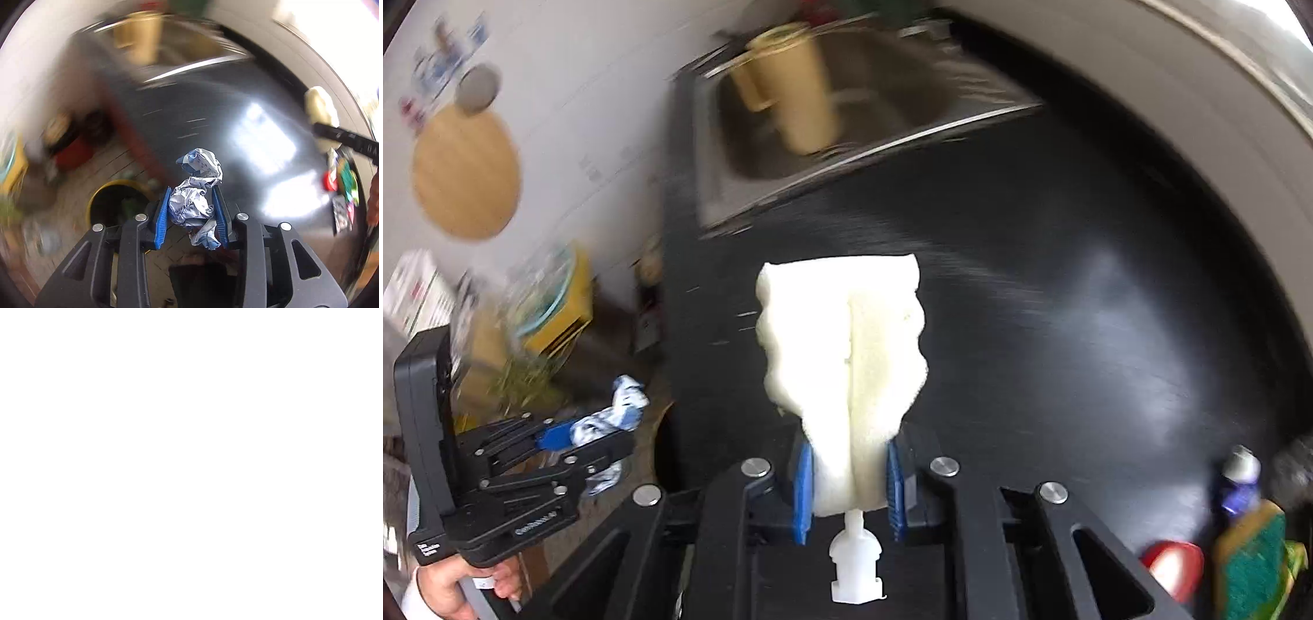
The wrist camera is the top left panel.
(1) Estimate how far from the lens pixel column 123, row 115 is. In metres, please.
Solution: 0.220 m
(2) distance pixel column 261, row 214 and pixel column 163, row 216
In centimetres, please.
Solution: 19.6 cm
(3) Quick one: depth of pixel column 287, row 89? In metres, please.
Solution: 0.379 m
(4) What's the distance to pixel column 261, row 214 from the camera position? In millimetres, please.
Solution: 214 mm
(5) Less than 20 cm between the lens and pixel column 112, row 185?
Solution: no
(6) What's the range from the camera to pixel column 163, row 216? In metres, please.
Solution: 0.090 m
